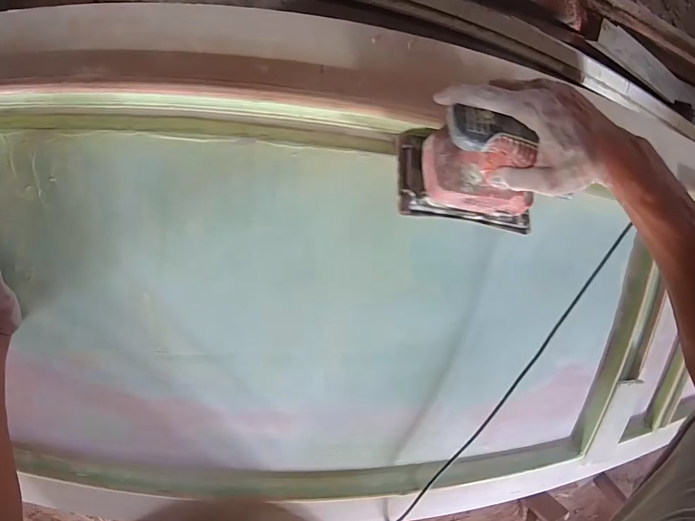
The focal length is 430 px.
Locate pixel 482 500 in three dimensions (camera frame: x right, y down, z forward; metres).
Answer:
(0.265, 0.460, 0.702)

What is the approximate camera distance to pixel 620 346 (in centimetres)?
68.8

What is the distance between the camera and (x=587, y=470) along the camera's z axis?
751mm

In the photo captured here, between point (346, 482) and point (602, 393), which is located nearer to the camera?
point (346, 482)

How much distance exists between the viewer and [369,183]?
49.9 cm

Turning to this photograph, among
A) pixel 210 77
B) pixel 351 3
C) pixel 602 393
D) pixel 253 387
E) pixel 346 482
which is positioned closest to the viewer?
pixel 210 77

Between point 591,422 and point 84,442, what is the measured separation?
35.24 inches

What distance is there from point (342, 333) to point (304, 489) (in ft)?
0.933

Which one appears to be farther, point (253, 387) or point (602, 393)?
point (602, 393)

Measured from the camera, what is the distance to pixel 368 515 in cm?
64.6

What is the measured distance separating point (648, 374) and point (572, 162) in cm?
70.1

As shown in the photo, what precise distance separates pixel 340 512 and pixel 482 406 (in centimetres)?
29.0

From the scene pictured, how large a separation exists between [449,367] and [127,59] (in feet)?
1.873

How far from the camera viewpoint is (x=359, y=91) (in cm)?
44.8

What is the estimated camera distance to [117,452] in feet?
1.660

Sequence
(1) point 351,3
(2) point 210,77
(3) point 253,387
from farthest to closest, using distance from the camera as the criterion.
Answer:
(1) point 351,3
(3) point 253,387
(2) point 210,77

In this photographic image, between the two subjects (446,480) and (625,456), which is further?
(625,456)

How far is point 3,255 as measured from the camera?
15.89 inches

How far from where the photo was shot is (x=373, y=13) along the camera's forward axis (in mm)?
1053

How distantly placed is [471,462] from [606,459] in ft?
1.215

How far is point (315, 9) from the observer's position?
1028mm

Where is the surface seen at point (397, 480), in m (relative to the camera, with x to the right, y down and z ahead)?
(0.088, 0.370, 0.653)

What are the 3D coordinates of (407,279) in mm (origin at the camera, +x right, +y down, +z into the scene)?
(76, 25, 541)
